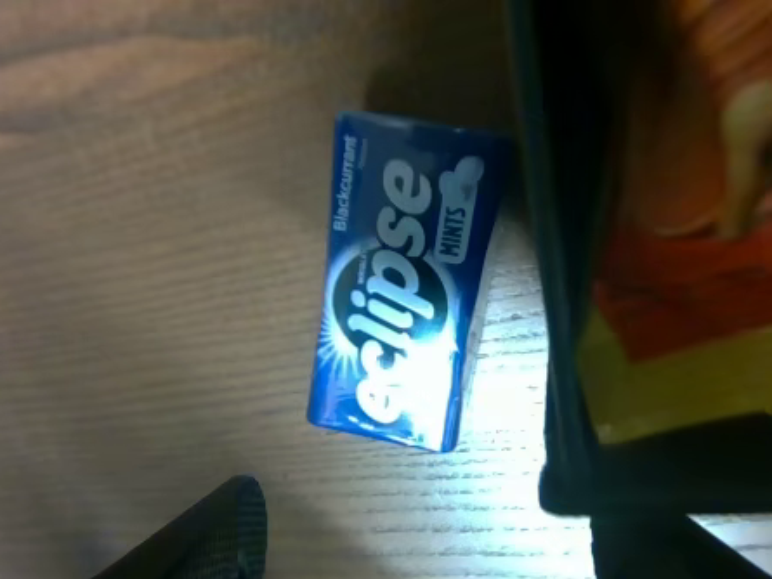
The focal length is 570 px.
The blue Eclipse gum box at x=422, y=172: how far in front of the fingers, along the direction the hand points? roughly 4.8 cm
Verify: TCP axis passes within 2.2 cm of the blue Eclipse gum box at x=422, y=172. nope
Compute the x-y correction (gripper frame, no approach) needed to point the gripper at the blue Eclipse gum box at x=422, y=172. left 0.1 cm and up 4.8 cm
